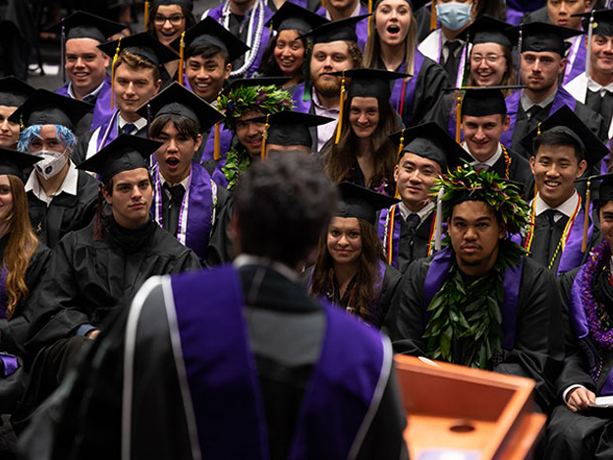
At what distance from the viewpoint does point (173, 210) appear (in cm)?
1169

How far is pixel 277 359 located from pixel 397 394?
36cm

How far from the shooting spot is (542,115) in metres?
13.4

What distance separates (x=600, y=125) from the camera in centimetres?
1333

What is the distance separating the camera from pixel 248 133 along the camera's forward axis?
1276cm

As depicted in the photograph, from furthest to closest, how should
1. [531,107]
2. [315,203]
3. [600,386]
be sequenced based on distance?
[531,107] > [600,386] > [315,203]

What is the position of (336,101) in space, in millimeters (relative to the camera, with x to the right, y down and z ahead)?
(209, -893, 13673)

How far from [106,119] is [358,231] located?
176 inches

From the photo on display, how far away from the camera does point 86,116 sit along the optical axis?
14.6m

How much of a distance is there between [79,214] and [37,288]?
56.7 inches

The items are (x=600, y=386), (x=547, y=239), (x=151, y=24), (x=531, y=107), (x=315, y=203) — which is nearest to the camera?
(x=315, y=203)

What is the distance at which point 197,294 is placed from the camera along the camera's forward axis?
3.87 meters

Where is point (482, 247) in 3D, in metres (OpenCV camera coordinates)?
(0.82, 0.08, 9.08)

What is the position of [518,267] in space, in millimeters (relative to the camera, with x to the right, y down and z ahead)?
(1000, 179, 9276)

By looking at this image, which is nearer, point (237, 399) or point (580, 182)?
point (237, 399)

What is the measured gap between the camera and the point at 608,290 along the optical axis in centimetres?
926

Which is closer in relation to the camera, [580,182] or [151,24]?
[580,182]

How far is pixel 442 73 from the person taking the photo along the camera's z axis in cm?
1438

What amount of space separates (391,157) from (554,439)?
3571mm

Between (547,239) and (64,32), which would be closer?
(547,239)

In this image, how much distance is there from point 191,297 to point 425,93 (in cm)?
1052

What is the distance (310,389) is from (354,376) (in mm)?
106

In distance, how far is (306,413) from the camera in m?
3.84
